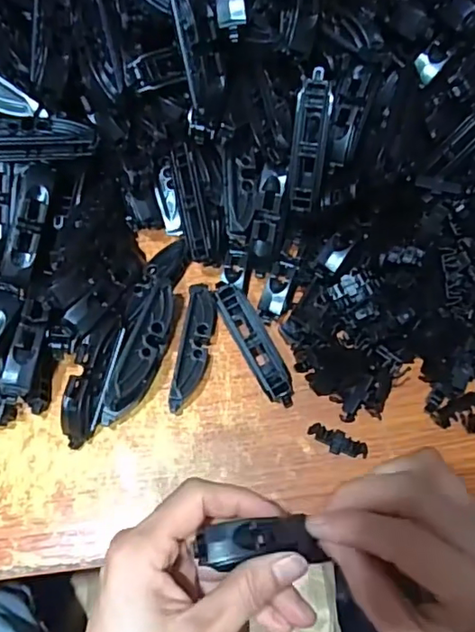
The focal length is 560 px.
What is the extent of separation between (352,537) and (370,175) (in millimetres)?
197

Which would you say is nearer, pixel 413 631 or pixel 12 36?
pixel 413 631

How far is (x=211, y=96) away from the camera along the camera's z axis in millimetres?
320

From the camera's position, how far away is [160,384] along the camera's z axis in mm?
349

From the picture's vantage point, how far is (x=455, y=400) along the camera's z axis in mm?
339

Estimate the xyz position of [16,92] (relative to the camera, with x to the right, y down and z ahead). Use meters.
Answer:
(-0.128, -0.130, 0.321)

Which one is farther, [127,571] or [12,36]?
[12,36]

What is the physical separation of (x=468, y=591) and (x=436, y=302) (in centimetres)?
16.6

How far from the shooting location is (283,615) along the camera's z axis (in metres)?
0.257

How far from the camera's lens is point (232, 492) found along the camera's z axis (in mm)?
253

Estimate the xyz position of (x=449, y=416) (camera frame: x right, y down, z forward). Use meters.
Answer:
(0.128, 0.060, 0.338)

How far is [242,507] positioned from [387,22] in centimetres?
29.3

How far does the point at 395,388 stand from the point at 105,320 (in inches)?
7.19

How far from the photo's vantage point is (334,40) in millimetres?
327

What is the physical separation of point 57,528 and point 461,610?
0.213 m

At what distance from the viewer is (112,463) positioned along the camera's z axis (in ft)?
1.090

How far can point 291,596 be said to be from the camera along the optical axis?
25.8 centimetres

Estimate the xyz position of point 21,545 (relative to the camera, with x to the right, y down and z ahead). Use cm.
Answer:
(-11.9, 12.7, 31.4)

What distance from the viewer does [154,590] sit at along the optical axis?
0.229 m

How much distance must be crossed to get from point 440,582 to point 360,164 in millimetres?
223

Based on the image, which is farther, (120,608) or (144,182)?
(144,182)
